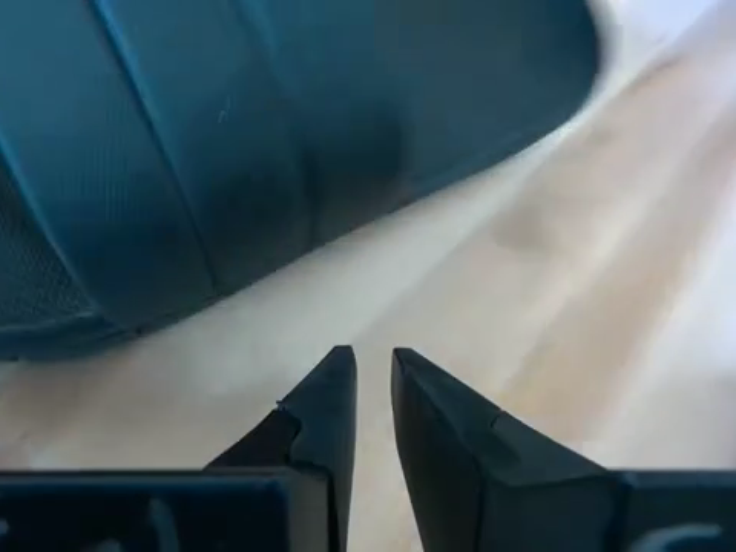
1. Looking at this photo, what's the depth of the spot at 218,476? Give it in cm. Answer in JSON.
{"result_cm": 3.4}
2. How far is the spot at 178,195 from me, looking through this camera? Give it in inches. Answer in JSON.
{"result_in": 3.6}
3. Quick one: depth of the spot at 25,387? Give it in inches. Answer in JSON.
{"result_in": 4.3}
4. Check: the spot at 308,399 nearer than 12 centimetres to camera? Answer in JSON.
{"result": true}
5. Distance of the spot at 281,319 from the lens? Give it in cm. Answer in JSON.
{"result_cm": 14.2}
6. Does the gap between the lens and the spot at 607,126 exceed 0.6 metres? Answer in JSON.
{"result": false}
